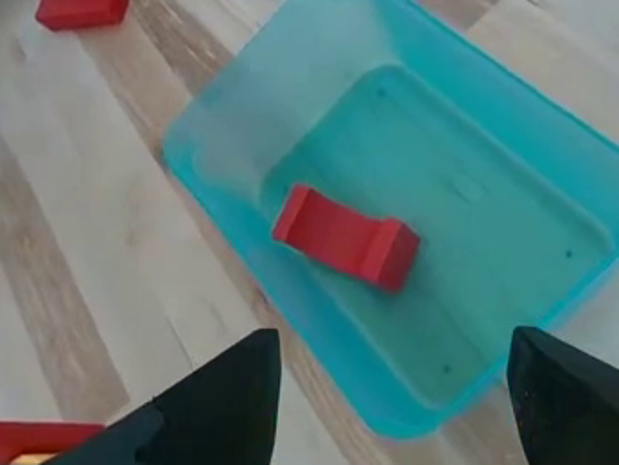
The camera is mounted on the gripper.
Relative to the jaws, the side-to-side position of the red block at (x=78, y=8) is 20.9 cm left.
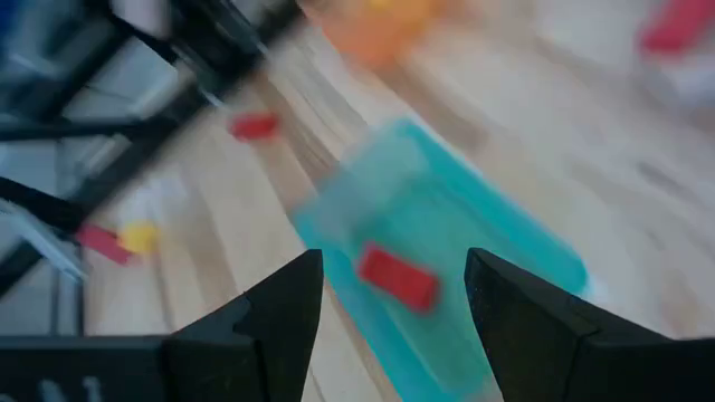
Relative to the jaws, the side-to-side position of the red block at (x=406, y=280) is 2.2 cm right.
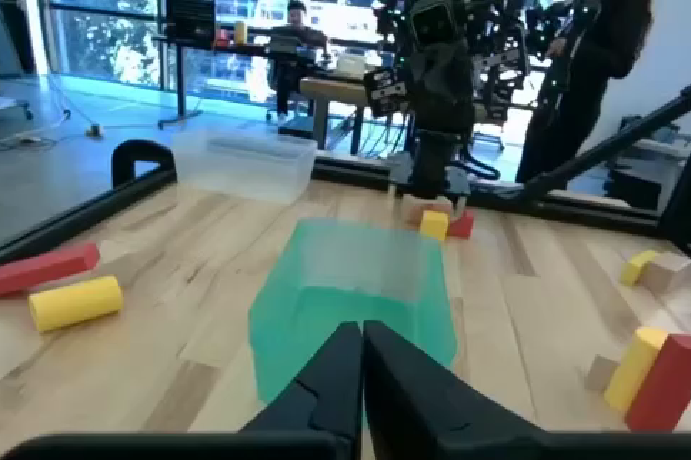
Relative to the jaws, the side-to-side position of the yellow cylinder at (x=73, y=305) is 19.4 cm left.
